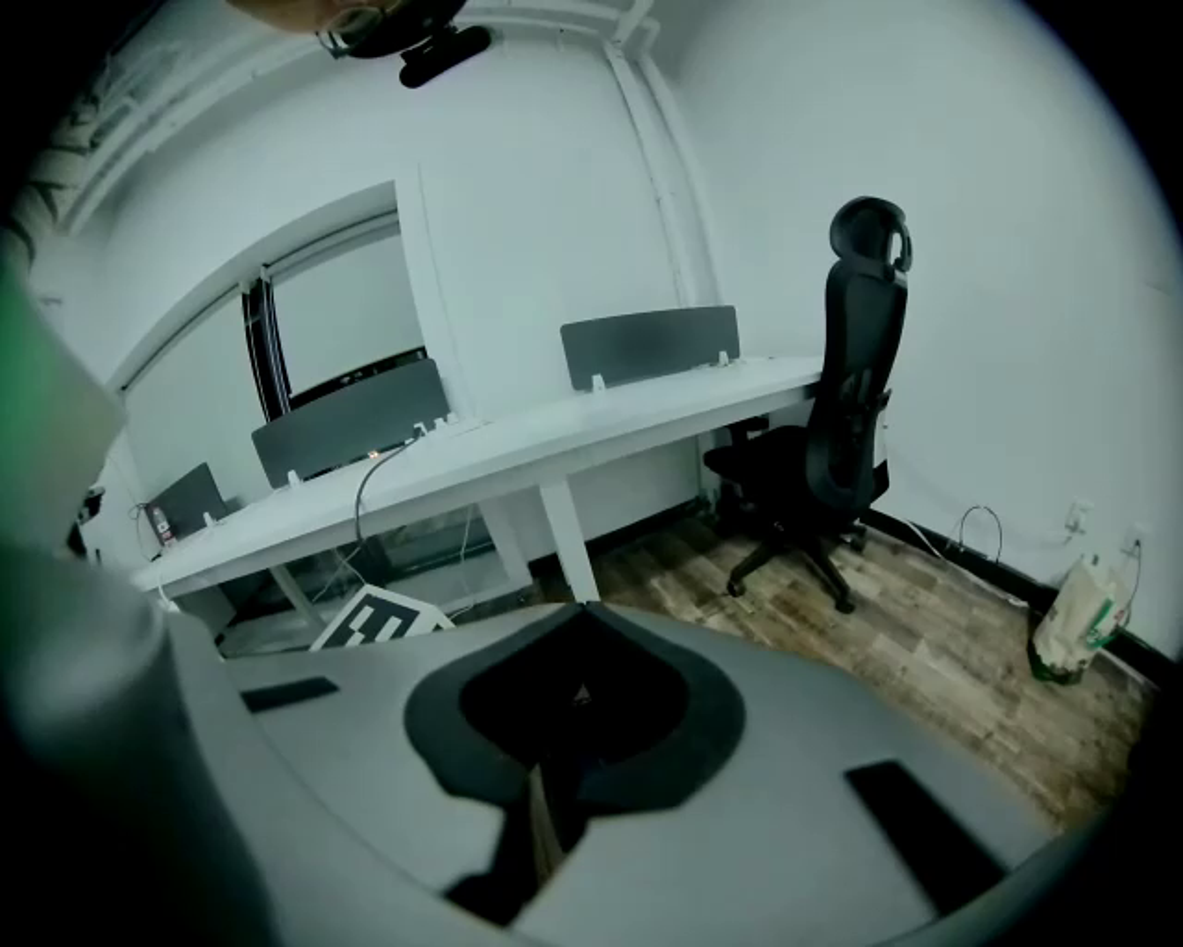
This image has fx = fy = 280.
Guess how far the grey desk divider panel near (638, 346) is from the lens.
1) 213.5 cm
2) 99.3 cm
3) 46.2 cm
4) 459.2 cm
2
